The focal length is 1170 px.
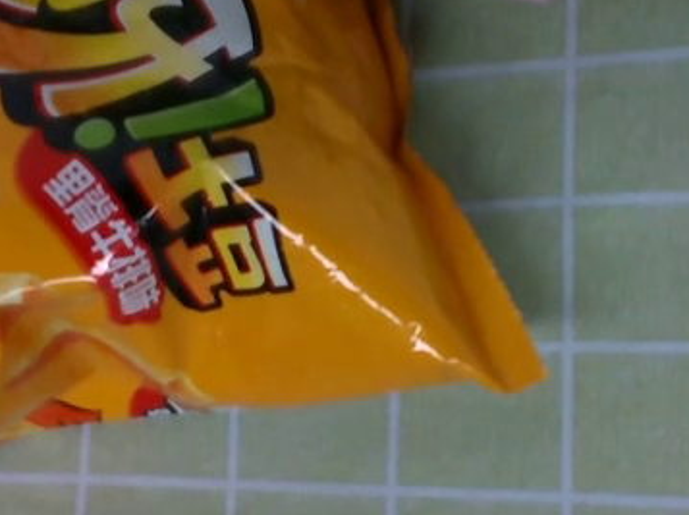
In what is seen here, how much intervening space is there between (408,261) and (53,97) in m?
0.092

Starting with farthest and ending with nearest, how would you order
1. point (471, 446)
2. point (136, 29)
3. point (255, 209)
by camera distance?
point (471, 446)
point (136, 29)
point (255, 209)

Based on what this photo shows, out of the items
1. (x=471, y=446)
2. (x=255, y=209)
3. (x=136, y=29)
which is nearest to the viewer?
(x=255, y=209)

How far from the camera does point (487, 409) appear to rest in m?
0.318

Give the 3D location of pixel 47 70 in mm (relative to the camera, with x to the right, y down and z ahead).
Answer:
(-71, -45, 284)

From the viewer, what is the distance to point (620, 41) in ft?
1.067

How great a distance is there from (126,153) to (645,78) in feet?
0.471

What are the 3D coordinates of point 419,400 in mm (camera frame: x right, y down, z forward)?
(21, 40, 323)

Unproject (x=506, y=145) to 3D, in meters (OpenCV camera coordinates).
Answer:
(0.046, -0.031, 0.329)

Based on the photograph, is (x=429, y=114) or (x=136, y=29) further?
(x=429, y=114)

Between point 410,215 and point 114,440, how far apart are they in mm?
121

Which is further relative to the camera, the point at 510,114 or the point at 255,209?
the point at 510,114

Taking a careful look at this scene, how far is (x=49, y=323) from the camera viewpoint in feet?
0.919

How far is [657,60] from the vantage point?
1.054 ft

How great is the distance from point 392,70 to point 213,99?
6.0cm

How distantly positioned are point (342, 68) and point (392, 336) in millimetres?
72

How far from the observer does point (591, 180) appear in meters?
0.320

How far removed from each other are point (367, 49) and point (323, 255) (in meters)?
0.069

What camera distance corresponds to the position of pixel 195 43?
0.943 ft

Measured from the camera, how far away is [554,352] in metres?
0.315

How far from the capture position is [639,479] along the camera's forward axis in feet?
0.994

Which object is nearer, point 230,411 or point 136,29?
point 136,29

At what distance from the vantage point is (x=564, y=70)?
1.077 feet
